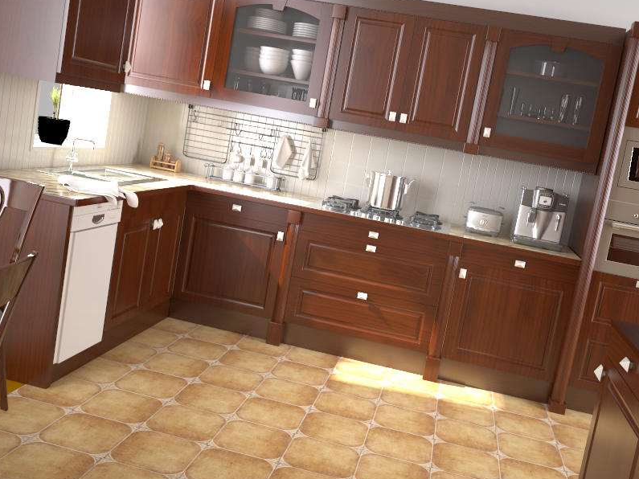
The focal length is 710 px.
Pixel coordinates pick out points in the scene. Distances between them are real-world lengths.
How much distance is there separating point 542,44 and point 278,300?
2.01m

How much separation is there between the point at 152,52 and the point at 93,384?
6.60 ft

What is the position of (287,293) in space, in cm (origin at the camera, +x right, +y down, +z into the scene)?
(-18, 31, 405)

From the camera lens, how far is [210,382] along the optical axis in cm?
336

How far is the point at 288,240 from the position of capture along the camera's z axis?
3984 millimetres

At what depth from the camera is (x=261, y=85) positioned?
4.06m

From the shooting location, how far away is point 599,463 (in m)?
2.25

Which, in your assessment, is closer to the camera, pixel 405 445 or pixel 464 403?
pixel 405 445

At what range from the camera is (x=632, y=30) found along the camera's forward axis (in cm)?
344

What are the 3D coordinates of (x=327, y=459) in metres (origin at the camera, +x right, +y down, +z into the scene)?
(0.03, 0.85, 2.81)

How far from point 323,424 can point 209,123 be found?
229cm

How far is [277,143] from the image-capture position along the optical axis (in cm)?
448

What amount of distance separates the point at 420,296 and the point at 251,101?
57.6 inches

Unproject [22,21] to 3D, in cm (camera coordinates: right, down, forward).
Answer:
(-120, -88, 284)

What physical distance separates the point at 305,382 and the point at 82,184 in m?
1.43

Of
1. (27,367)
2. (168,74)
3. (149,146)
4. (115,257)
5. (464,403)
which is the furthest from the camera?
(149,146)

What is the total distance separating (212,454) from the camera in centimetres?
269

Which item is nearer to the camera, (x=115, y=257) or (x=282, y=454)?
(x=282, y=454)

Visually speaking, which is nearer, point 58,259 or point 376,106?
point 58,259

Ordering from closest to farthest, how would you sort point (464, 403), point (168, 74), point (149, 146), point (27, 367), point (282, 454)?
point (282, 454) → point (27, 367) → point (464, 403) → point (168, 74) → point (149, 146)

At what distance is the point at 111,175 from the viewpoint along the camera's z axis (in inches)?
158

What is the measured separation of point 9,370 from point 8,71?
4.08 ft

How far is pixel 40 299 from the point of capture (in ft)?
9.69
